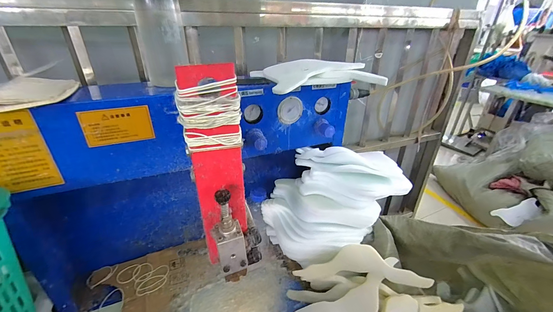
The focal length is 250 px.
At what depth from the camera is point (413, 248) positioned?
24.04 inches

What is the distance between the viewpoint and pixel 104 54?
0.561 m

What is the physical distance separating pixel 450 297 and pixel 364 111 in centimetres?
67.4

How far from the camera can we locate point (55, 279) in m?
0.510

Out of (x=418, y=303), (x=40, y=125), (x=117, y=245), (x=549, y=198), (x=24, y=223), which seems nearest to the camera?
(x=40, y=125)

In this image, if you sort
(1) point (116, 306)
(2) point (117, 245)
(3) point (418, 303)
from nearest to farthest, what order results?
(3) point (418, 303) → (1) point (116, 306) → (2) point (117, 245)

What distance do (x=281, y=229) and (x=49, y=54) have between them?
1.987 feet

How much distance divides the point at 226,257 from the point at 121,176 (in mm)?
265

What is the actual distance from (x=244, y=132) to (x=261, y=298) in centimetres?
37.3

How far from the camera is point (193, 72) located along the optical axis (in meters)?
0.246

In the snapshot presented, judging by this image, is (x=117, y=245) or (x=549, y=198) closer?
(x=117, y=245)

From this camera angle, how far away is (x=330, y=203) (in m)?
0.539

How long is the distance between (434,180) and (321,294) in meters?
1.939

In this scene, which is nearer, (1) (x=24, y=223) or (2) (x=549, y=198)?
(1) (x=24, y=223)

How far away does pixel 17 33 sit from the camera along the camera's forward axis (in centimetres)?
47.1

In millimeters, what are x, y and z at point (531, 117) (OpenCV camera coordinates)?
(1994, -300, 1953)

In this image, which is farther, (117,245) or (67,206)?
(117,245)

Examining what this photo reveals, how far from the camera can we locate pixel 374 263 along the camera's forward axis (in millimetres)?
518

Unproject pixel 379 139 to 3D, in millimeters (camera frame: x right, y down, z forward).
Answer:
(364, -57, 886)

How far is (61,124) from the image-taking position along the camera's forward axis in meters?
0.381

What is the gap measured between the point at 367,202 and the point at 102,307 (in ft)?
2.061

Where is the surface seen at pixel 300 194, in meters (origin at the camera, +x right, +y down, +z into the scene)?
(0.053, 0.084, 0.538)

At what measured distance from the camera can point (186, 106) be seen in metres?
0.256
